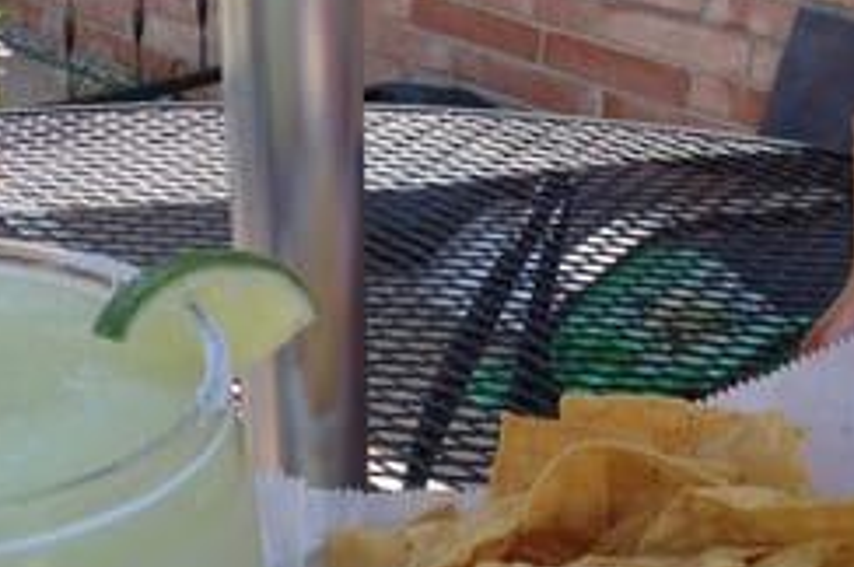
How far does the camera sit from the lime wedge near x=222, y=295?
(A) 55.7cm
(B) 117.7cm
(A) 55.7cm
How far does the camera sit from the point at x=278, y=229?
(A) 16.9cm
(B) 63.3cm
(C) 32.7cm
(B) 63.3cm
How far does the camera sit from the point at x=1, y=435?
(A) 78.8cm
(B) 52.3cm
(B) 52.3cm
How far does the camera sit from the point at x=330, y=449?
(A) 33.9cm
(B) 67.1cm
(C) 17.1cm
(B) 67.1cm
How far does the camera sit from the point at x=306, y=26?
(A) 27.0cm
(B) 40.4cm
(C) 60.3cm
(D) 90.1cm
(C) 60.3cm
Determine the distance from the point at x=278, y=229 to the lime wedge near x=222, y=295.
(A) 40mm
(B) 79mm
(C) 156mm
(B) 79mm
